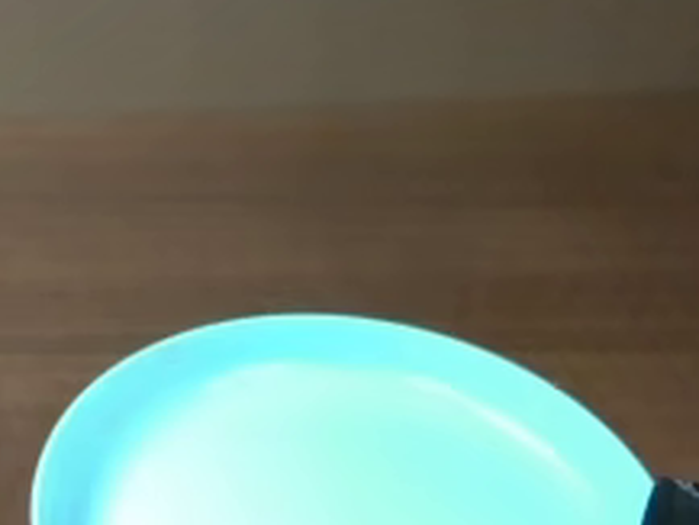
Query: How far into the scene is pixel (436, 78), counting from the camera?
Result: 65.0 cm
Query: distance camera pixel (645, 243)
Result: 51.9 cm
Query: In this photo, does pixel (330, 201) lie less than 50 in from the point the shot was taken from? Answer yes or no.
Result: Yes
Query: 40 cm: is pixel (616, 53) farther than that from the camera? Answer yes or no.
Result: Yes
